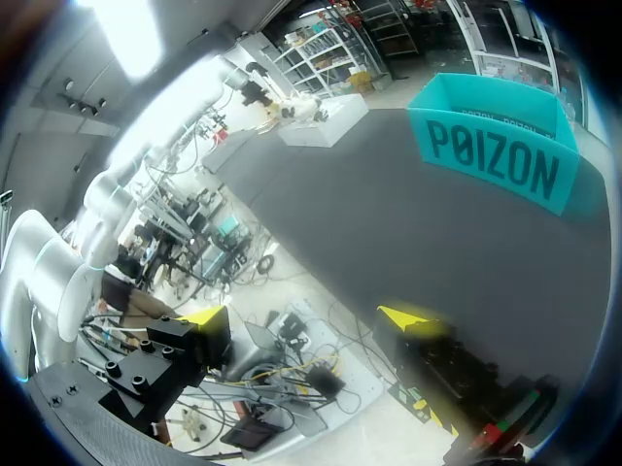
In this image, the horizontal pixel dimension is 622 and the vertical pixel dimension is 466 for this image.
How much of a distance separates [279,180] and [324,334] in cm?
82.0

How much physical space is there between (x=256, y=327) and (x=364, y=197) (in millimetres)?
1025

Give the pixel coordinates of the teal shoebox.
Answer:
(491,149)

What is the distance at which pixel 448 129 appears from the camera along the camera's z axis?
303 mm

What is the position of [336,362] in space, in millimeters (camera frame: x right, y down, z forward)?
(161, 645, 885)

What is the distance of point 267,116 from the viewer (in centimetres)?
451.9

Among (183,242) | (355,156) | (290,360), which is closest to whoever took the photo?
(355,156)

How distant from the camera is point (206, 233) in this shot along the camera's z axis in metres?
2.437

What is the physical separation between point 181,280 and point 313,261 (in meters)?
3.133

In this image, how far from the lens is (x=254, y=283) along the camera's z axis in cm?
175.7

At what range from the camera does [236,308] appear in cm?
170.9

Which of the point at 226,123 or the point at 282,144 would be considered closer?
the point at 282,144

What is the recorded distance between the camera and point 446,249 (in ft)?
1.015

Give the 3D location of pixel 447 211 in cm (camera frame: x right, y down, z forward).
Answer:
(29.1, -4.9, 34.4)

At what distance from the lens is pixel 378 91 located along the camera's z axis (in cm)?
273.9

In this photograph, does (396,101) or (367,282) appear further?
(396,101)

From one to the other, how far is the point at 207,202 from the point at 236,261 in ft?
7.663

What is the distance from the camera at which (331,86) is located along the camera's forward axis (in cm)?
272.3
